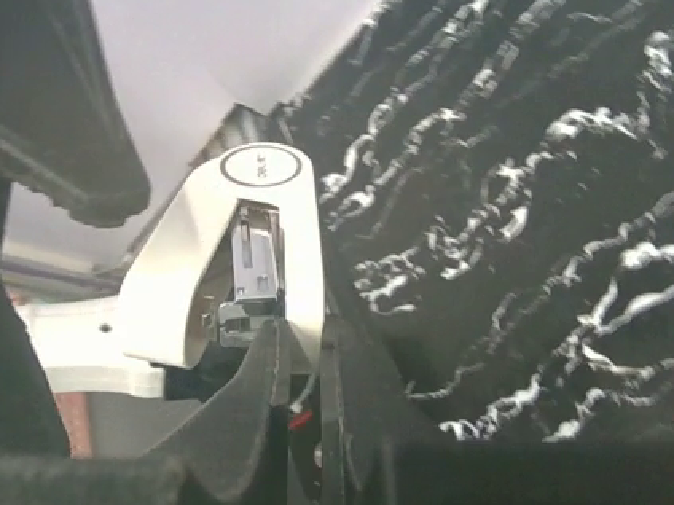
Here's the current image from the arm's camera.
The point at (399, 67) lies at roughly 60 cm from the camera.
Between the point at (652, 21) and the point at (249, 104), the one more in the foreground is the point at (652, 21).
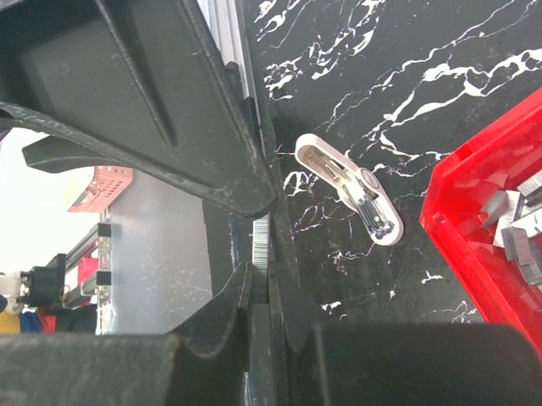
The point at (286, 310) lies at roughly 9 cm from the camera.
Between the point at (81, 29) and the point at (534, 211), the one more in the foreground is the point at (81, 29).
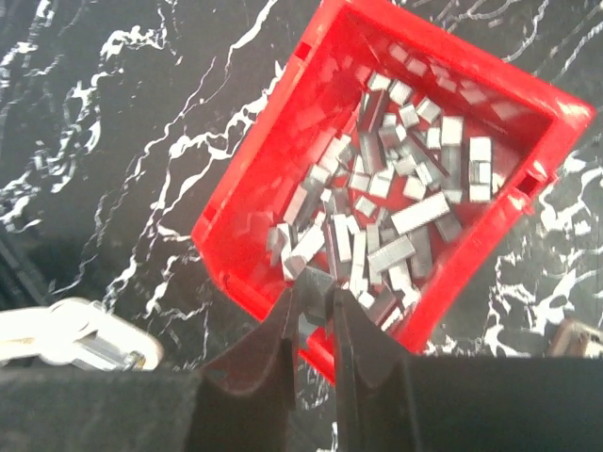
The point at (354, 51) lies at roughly 21 cm from the camera.
